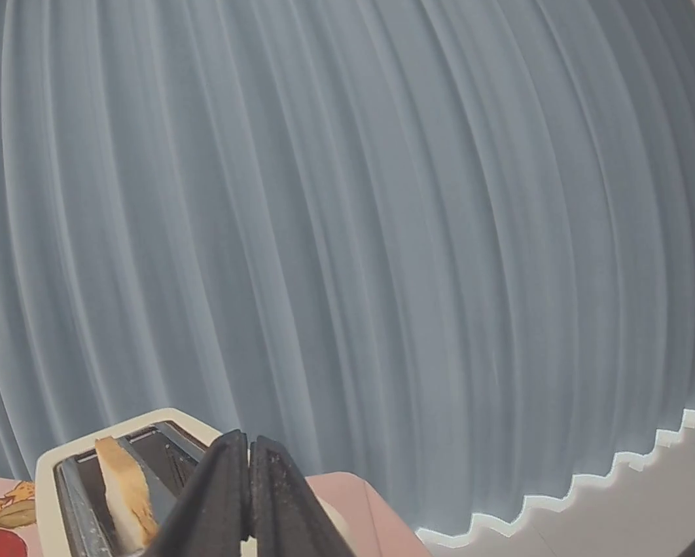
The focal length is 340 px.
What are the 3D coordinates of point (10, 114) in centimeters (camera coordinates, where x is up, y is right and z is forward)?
(54.1, -104.1, 66.4)

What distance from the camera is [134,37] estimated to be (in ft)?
2.433

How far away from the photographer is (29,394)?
0.755 m

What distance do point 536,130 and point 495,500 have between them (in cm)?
112.7

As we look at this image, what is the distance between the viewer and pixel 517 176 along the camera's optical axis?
89.9 cm

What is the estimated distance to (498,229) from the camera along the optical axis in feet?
2.864

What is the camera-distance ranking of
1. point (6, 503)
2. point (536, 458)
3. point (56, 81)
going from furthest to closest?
point (536, 458), point (56, 81), point (6, 503)

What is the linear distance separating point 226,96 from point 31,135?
2.201ft

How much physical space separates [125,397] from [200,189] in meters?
0.639

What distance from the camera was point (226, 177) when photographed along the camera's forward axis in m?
0.833

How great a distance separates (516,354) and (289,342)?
62.5cm

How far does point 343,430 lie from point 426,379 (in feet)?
0.865

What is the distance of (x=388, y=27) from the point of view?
32.21 inches

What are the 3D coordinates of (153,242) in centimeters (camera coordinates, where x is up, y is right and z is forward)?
(9.5, -49.9, 78.1)

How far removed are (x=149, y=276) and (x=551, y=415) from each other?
1.250 m

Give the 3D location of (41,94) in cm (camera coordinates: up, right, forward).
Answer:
(59.6, -92.6, 69.4)

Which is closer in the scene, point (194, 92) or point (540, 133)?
point (194, 92)

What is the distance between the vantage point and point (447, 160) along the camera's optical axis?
2.879 ft

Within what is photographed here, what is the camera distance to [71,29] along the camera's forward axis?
682 mm

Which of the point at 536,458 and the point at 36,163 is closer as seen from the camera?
the point at 36,163

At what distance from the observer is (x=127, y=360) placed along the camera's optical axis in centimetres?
80.3

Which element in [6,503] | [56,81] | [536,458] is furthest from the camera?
[536,458]

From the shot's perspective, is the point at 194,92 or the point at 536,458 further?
the point at 536,458
